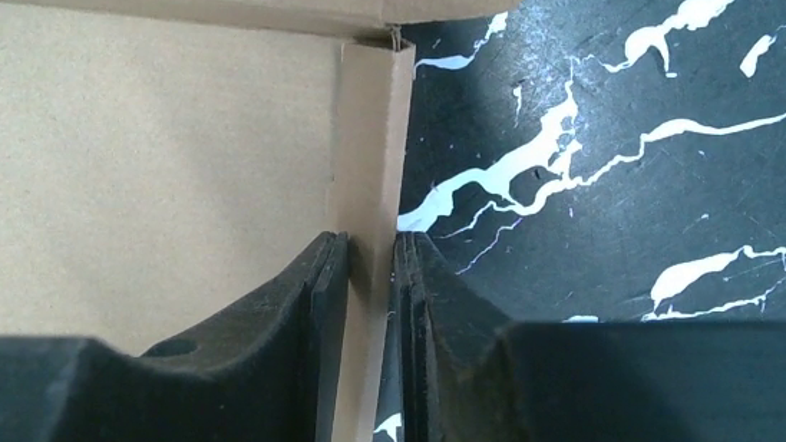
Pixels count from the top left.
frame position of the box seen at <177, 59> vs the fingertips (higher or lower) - higher
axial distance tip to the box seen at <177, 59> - 4 centimetres
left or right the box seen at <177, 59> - left
